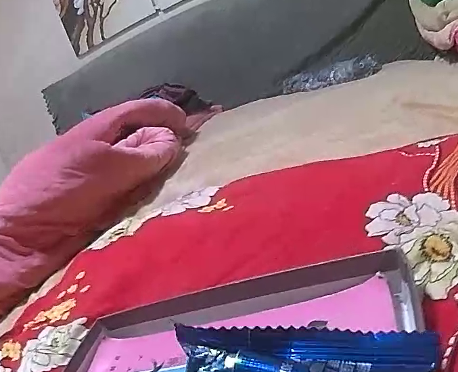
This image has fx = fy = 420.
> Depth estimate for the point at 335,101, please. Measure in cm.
The camera depth at the point at 335,101 is 123 centimetres.
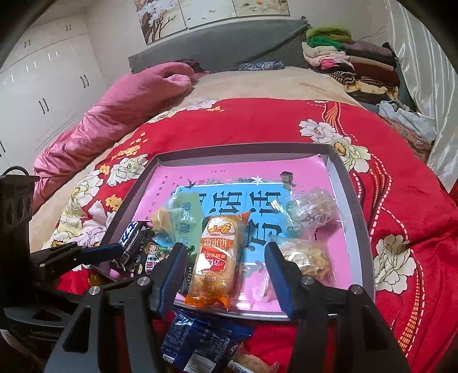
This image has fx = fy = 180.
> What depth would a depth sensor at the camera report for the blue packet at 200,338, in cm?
The range from the camera to the blue packet at 200,338 is 10 centimetres.
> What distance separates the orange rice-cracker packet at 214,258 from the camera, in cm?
From where the picture was taken, the orange rice-cracker packet at 214,258 is about 15 centimetres away.
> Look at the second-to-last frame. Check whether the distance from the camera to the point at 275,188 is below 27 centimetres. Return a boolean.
False
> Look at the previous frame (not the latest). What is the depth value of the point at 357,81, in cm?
The point at 357,81 is at a depth of 154 centimetres.
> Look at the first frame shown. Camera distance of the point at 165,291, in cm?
The point at 165,291 sits 45 centimetres from the camera.
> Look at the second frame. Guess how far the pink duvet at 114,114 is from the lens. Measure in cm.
The distance between the lens and the pink duvet at 114,114 is 54 centimetres.
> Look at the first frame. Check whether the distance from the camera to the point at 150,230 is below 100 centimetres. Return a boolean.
True
